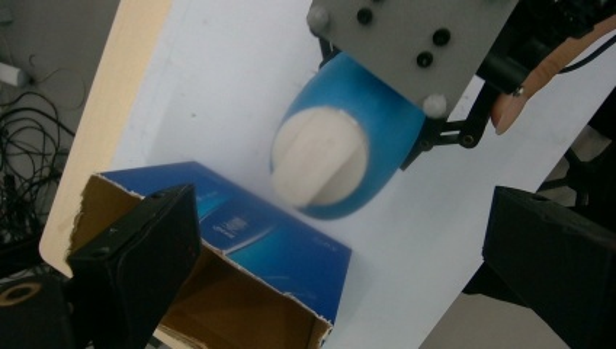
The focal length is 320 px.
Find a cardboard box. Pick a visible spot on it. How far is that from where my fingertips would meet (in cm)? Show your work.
Where the fingertips would meet: at (335, 195), depth ≈ 11.4 cm
Cardboard box: at (257, 300), depth ≈ 38.0 cm
Ahead = object depth − fingertip depth = 38.0 − 11.4 = 26.6 cm
Right of the fingertips ≈ -7.1 cm
Down from the fingertips ≈ 14.4 cm
Total distance = √(ahead² + right² + down²) = √(26.6² + (-7.1)² + 14.4²) = 31.1 cm
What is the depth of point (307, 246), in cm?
35.3
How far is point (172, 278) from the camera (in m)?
0.08
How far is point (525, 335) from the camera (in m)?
0.99
